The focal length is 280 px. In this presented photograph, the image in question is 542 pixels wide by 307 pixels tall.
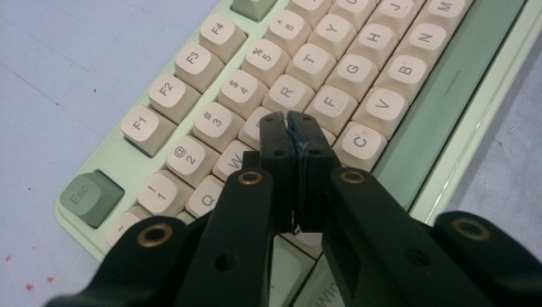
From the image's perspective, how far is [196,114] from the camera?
12.8cm

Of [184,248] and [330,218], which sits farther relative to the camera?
[330,218]

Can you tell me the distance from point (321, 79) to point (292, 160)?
55 mm

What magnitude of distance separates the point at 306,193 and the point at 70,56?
21.2cm

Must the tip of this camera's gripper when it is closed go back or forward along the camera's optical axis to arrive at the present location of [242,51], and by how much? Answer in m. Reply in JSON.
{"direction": "forward", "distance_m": 0.028}

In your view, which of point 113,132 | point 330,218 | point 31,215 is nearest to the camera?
point 330,218

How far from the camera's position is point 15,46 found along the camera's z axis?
0.216 meters

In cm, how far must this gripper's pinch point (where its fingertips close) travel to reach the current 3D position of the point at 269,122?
1.1

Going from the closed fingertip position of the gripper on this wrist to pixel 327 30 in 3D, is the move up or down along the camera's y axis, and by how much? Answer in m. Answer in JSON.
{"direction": "up", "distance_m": 0.052}

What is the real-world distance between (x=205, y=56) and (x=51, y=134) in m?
0.127

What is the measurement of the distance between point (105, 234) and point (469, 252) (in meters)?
0.126

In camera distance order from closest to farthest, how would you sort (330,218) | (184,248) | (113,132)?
(184,248) → (330,218) → (113,132)

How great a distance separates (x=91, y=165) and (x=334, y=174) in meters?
0.112

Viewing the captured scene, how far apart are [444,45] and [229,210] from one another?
11.9cm

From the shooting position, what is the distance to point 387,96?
11.3 cm

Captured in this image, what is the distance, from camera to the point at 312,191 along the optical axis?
0.083 meters

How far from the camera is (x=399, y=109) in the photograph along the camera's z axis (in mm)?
110

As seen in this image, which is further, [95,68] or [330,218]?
[95,68]

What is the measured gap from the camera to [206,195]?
0.111 m

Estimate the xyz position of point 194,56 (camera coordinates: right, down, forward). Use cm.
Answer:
(-3.5, -4.5, 12.8)

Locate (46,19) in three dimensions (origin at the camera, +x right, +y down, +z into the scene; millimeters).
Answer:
(-180, -107, 220)

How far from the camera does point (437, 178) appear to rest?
10.6cm

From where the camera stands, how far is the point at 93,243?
0.116 metres

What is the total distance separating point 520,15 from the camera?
12.3cm

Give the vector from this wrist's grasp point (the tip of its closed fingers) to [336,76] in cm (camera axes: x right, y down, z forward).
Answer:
(2.4, -2.9, 1.2)

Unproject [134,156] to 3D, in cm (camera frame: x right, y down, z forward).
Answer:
(-6.2, 0.1, 12.6)

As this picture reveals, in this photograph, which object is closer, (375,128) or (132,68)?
(375,128)
